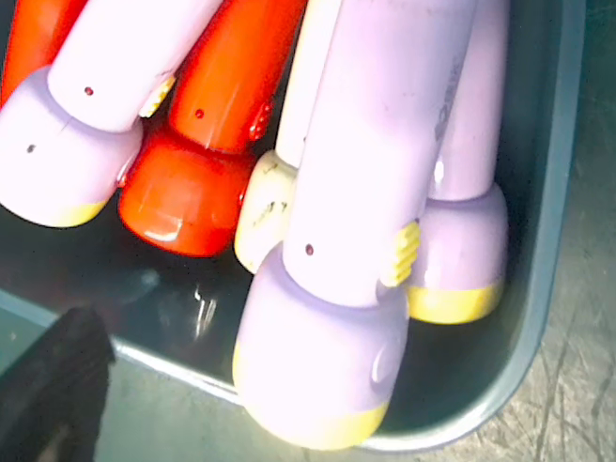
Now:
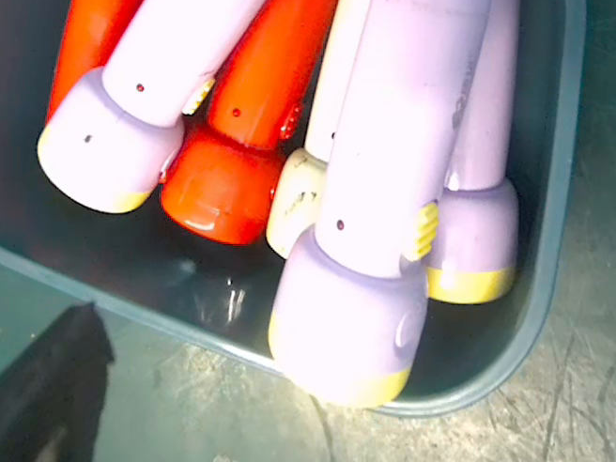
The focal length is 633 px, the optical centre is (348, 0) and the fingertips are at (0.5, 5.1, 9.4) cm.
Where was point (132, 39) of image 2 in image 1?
[80, 35]
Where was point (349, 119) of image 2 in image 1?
[320, 127]
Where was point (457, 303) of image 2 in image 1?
[442, 323]
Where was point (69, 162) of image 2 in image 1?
[9, 175]
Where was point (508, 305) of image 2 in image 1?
[497, 323]
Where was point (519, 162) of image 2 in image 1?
[509, 167]
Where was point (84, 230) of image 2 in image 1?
[36, 241]
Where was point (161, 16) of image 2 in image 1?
[110, 12]
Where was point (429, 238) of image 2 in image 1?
[409, 260]
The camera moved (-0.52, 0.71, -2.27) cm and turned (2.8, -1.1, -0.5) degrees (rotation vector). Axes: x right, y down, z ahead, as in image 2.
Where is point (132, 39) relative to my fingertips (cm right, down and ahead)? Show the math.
In image 1: (80, 35)
Lens distortion: small
Without the rotation = (80, 35) rotated by (-2.8, 1.1, 0.5) degrees = (93, 63)
Disparity in x = 93 - 132 = -39 px
Pixels from centre = 93 - 348 = -255 px
Depth = (focal length * move right - pixels from centre * move ahead) / disparity = (633 * (-0.52) - (-255) * (-2.27)) / (-39) = (-329.16 - 578.85) / (-39) = -908.01 / (-39) = 23.3 cm
Right of the camera = (x - centre x) * depth / focal length = (132 - 348) * 23.3 / 633 = -8.0 cm
Down from the camera = (y - centre y) * depth / focal length = (39 - 0) * 23.3 / 633 = 1.4 cm
Offset = (right, down, depth) - fingertips = (-8.0, 1.4, 23.3) - (0.5, 5.1, 9.4) = (-8.5, -3.7, 13.9) cm
Between the fingers? no
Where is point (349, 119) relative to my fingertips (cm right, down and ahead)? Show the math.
In image 1: (320, 127)
Lens distortion: small
Without the rotation = (320, 127) rotated by (-2.8, 1.1, 0.5) degrees = (331, 159)
Disparity in y = 159 - 119 = 40 px
Pixels from centre = 159 - 0 = 159 px
Depth = (focal length * move down - pixels from centre * move ahead) / disparity = (633 * 0.71 - 159 * (-2.27)) / 40 = (449.43 - (-360.93)) / 40 = 810.36 / 40 = 20.3 cm
Right of the camera ≈ 0.1 cm
Down from the camera ≈ 3.6 cm
Offset = (right, down, depth) - fingertips = (0.1, 3.6, 20.3) - (0.5, 5.1, 9.4) = (-0.4, -1.5, 10.9) cm
Between the fingers? no
